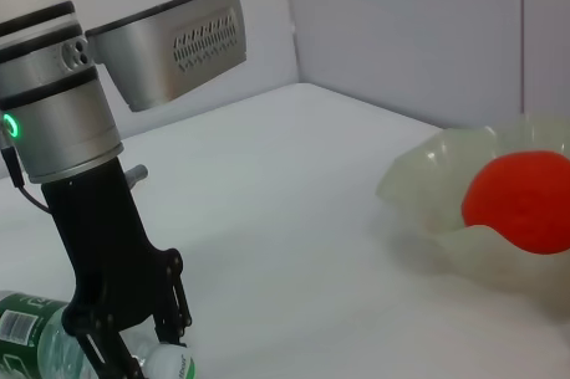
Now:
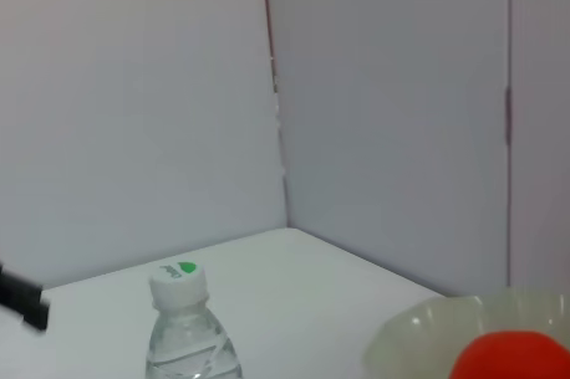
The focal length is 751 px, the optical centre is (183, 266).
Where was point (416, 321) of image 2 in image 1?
[430, 155]
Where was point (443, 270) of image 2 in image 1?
[457, 108]
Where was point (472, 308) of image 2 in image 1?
[485, 138]
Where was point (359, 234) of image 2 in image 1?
[371, 81]
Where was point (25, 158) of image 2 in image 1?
hidden
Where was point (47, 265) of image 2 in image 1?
hidden
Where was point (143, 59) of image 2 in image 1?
out of view
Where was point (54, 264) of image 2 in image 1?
hidden
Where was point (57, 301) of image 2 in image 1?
hidden
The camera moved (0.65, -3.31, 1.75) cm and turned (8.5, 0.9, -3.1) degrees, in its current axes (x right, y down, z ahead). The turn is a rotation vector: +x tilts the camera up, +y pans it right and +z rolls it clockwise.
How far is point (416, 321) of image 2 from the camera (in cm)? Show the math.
In image 1: (430, 155)
Lens distortion: small
With the camera's turn undone = (430, 155) rotated by (-8.5, -0.9, 3.1) degrees = (417, 280)
Disparity in y = 280 - 321 = -41 px
Pixels from centre = 280 - 266 = 14 px
Depth = (focal length × move down - pixels from centre × move ahead) / disparity = (751 × (-3.31) - 14 × 1.75) / (-41) = (-2485.81 - 24.5) / (-41) = -2510.31 / (-41) = 61.2 cm
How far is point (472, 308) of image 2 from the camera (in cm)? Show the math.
In image 1: (485, 138)
Lens distortion: small
With the camera's turn undone = (485, 138) rotated by (-8.5, -0.9, 3.1) degrees = (471, 267)
Disparity in y = 267 - 308 = -41 px
Pixels from centre = 267 - 266 = 1 px
Depth = (focal length × move down - pixels from centre × move ahead) / disparity = (751 × (-3.31) - 1 × 1.75) / (-41) = (-2485.81 - 1.75) / (-41) = -2487.56 / (-41) = 60.7 cm
